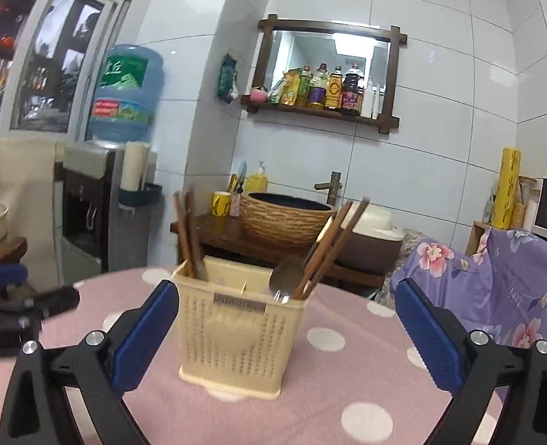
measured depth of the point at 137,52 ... 76 centimeters
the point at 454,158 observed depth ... 105 centimeters
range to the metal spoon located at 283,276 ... 30 centimeters
